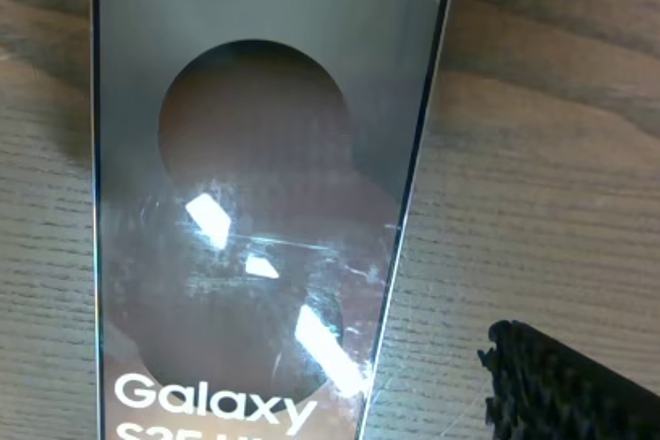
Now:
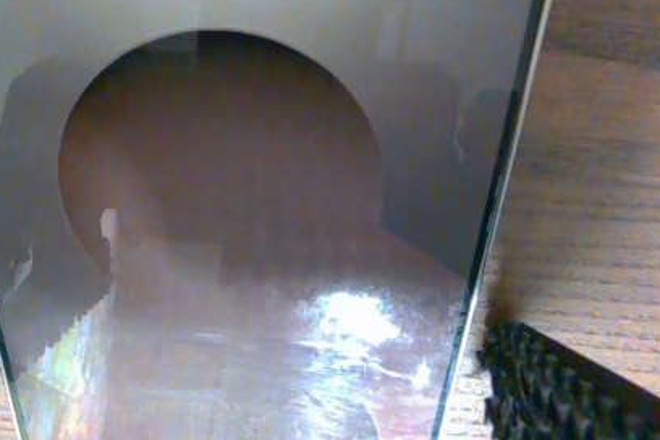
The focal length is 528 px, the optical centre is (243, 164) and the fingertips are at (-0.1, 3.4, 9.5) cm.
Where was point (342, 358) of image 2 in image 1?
[322, 257]
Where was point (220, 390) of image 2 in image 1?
[240, 279]
